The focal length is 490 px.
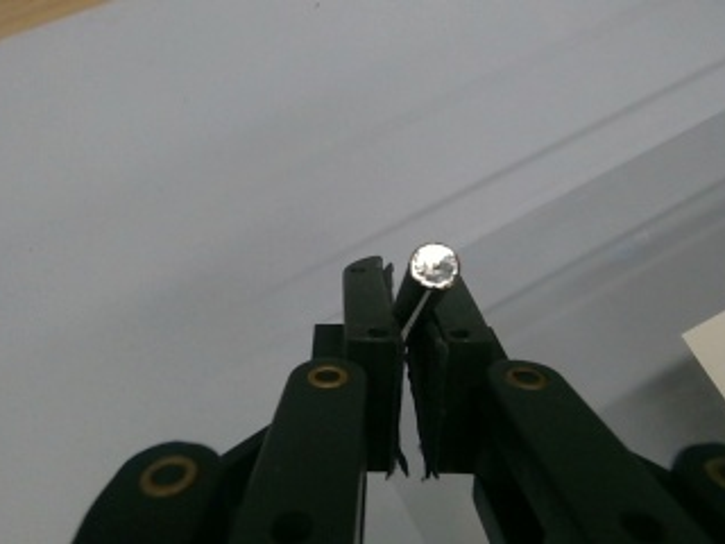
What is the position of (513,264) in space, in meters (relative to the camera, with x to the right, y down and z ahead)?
(0.056, -0.003, 0.185)

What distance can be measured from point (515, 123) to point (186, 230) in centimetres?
14.4

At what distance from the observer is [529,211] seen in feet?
0.638

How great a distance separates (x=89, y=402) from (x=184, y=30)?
18.0 cm

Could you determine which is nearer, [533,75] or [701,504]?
[701,504]

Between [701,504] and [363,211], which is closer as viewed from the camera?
[701,504]

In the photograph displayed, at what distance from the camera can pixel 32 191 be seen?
200 millimetres

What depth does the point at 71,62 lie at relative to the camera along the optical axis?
0.230 metres

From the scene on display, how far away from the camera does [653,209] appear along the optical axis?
19.5 cm

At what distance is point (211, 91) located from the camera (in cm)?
22.2

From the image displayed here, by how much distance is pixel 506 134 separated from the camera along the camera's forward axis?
0.691ft

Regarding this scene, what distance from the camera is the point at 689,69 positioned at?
0.226 m

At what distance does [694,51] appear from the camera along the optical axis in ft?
0.757

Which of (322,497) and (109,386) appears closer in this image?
(322,497)

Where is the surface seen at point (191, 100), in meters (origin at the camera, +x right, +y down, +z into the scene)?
(-0.078, -0.077, 0.220)

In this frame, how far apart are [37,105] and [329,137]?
0.448ft

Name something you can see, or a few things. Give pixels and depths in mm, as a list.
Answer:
- silver stud (433, 266): 82 mm

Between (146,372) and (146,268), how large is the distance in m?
0.041
